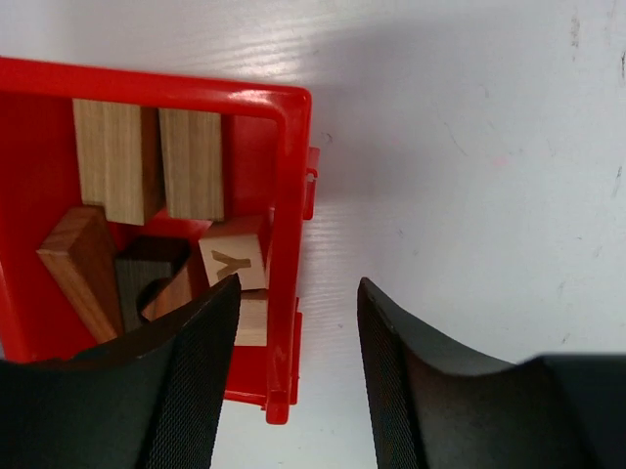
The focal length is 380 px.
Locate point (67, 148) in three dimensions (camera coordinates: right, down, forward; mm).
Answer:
(-116, -42, 179)

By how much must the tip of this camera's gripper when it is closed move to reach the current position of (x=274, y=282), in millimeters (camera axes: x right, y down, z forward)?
(-9, 1, 4)

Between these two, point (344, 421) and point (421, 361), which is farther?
point (344, 421)

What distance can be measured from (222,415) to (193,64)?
23.1 centimetres

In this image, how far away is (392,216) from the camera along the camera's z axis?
0.692ft

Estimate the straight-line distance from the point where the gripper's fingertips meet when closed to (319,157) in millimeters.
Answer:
77

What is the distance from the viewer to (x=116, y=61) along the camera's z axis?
185 millimetres

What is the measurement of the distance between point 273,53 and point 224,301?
12.3 centimetres

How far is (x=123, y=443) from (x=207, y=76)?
168 mm

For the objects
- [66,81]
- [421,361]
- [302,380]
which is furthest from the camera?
[302,380]

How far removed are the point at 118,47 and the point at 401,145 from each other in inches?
5.76

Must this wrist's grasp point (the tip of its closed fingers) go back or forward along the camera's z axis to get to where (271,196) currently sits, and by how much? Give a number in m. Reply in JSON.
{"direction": "forward", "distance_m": 0.058}

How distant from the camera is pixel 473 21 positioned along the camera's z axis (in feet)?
0.567

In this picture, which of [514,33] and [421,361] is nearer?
[421,361]

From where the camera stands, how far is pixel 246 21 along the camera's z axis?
6.93 inches

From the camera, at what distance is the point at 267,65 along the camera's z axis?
18.3 centimetres

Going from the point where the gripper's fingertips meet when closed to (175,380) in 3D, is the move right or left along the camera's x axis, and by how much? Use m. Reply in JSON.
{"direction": "left", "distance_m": 0.023}

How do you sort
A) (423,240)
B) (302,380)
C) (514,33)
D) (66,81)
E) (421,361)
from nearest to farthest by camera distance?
1. (421,361)
2. (66,81)
3. (514,33)
4. (423,240)
5. (302,380)

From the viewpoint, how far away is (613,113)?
18.6cm

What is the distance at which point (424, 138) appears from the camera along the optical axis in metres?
0.194

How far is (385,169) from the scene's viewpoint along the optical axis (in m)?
0.201

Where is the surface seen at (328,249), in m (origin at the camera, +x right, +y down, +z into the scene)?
(0.010, 0.007, 0.220)

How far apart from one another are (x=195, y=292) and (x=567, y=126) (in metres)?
0.209

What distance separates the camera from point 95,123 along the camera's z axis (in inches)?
6.54

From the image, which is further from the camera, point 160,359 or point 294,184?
point 294,184

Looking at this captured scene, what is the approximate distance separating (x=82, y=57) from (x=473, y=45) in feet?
0.615

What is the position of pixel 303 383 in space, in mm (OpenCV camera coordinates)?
(-5, 100, 260)
